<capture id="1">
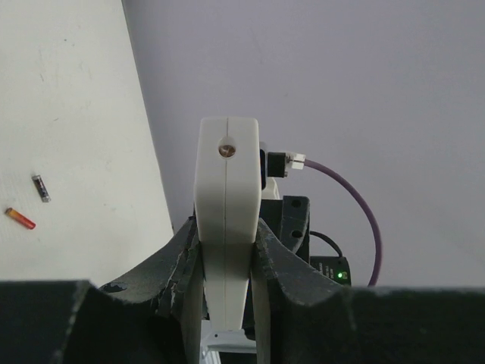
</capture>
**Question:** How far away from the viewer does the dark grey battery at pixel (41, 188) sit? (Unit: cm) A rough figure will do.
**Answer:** 48 centimetres

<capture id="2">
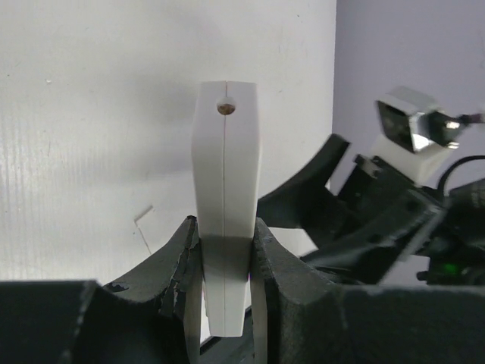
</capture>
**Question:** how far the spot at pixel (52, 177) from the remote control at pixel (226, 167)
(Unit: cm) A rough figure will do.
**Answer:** 21 centimetres

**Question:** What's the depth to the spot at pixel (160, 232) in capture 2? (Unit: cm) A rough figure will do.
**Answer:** 35 centimetres

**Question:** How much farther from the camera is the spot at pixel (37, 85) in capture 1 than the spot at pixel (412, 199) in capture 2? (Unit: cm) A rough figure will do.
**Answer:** 28 centimetres

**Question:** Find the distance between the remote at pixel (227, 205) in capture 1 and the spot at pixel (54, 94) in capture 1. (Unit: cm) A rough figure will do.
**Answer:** 55 centimetres

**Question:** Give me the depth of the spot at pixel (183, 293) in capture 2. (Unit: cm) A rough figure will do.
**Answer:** 8 centimetres

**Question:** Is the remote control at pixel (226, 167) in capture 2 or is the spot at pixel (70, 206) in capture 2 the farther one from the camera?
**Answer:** the spot at pixel (70, 206) in capture 2

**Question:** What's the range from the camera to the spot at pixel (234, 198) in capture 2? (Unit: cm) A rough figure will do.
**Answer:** 10 centimetres

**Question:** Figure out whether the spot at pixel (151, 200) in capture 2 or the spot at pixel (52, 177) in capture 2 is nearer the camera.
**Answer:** the spot at pixel (52, 177) in capture 2

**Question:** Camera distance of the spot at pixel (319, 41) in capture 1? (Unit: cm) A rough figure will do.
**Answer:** 71 centimetres

